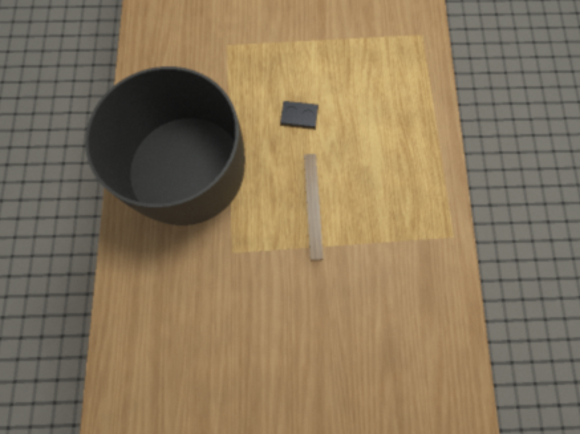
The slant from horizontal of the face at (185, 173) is 0°.
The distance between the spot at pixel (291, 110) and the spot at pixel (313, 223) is 21.7 centimetres.
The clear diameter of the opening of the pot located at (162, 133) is 21.8 centimetres.
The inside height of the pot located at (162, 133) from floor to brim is 16.4 centimetres.
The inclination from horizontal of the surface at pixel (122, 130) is 86°.
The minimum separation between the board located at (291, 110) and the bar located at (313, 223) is 5.3 centimetres.
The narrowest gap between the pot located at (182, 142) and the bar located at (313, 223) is 10.4 centimetres.
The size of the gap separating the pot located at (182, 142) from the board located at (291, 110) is 8.0 centimetres.
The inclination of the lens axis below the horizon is 76°.
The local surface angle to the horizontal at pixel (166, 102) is 85°.
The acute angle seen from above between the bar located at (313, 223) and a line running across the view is 87°.
